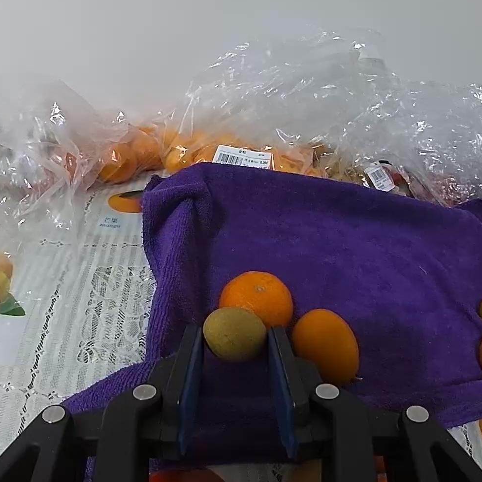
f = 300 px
Could you check if the yellow-green fruit at (234, 332) is to the left or right of the purple towel at (406, 270) in this image?
Answer:
Left
Against the yellow-green fruit at (234, 332) as a reference, what is the depth of the purple towel at (406, 270) relative to the camera? Answer farther or closer.
Answer:
Farther
In this gripper camera view, is the yellow-green fruit at (234, 332) narrow enough to fit between fingers that open to 3.5 cm?
Answer:
Yes
